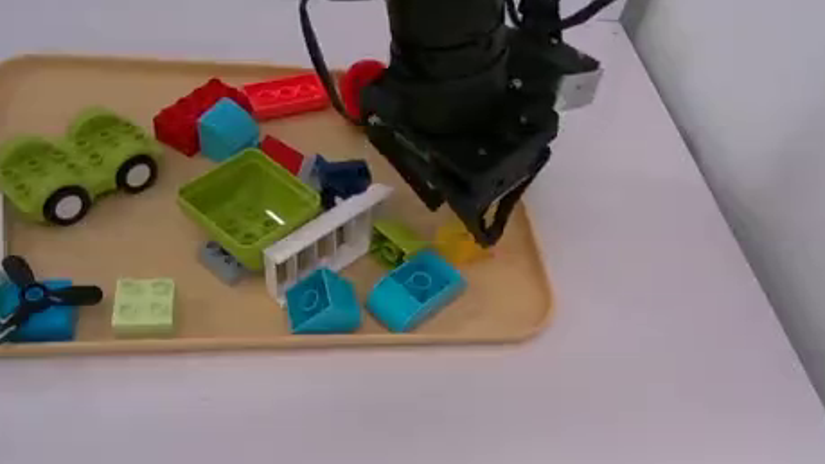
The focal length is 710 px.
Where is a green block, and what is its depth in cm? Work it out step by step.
Position in the image: (144, 303)
Endpoints: (114, 308), (173, 308)
Span in the image = 173 - 114 = 59 px
Actual span ≈ 3.2 cm
Depth = focal length × actual span / span in the image = 710 × 3.2 / 59 = 38.5 cm
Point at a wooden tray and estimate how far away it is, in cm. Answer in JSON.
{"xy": [135, 236], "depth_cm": 44.8}
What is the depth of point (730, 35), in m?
0.603
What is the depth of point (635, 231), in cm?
54.3
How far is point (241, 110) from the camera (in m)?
0.498
